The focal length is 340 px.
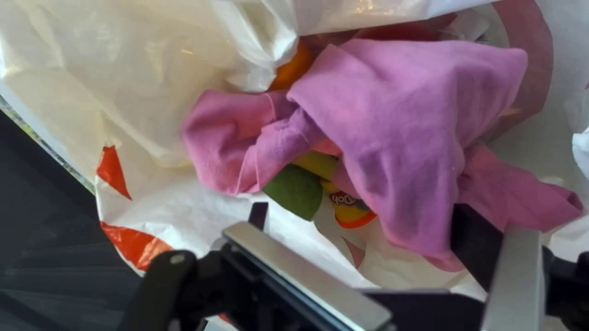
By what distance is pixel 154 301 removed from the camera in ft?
0.272

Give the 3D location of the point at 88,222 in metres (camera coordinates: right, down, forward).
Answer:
(-0.654, 0.175, 1.065)

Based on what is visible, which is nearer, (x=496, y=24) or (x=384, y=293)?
(x=384, y=293)

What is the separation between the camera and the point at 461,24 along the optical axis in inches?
8.22

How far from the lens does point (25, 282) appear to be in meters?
0.979

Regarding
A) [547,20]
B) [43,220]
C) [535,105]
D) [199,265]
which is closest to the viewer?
[199,265]

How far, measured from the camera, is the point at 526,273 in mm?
94

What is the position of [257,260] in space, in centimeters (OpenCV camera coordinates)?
(-1.1, 2.7, 9.9)

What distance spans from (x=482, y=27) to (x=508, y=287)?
0.180 m

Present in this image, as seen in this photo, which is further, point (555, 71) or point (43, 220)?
point (43, 220)

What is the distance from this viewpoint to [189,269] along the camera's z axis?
0.097 meters

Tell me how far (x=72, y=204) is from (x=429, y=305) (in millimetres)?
1187

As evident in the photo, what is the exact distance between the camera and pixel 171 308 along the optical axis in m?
0.082

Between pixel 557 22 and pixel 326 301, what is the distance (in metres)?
0.225

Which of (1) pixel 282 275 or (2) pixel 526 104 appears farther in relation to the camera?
(2) pixel 526 104

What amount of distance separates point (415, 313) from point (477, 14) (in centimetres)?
19.8

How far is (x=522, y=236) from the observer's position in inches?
4.46

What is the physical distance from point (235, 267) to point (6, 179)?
112.4 cm

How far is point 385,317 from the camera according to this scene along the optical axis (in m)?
0.072

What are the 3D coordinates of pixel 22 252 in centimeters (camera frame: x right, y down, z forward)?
(-78.0, 24.4, 96.4)

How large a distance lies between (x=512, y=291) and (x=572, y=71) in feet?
0.649

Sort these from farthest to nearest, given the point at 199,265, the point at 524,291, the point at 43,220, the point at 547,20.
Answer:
the point at 43,220 > the point at 547,20 > the point at 199,265 > the point at 524,291

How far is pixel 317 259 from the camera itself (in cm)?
22.7
